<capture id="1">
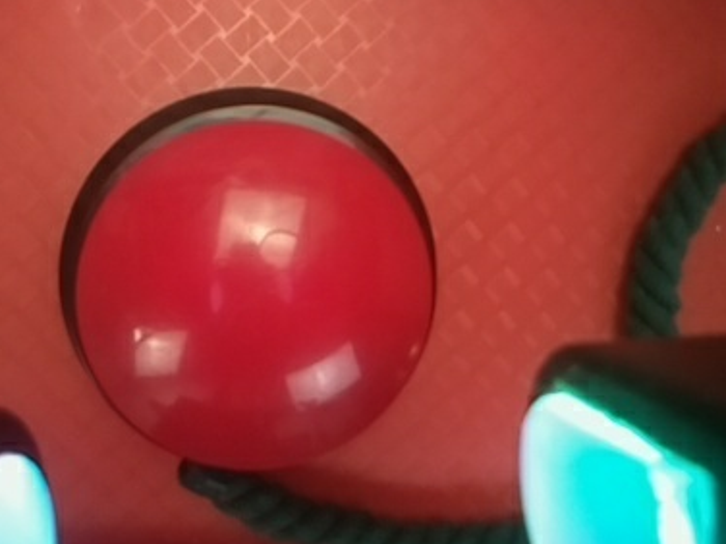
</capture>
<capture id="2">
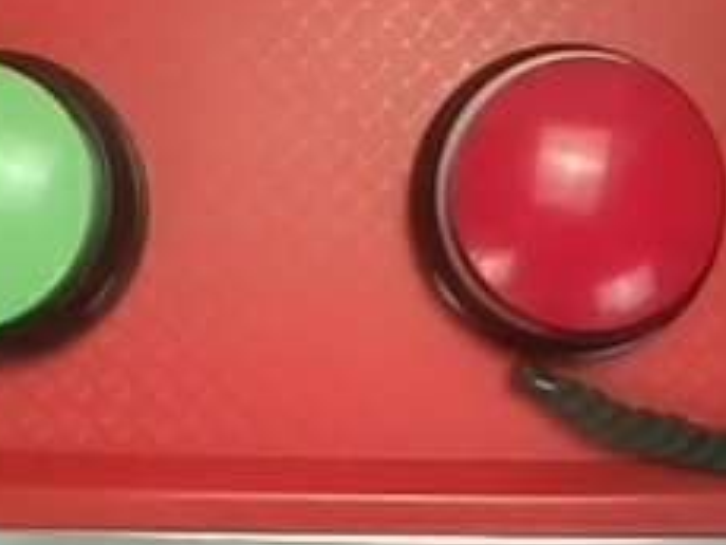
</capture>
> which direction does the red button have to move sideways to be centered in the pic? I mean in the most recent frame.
Left
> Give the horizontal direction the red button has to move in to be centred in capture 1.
Right
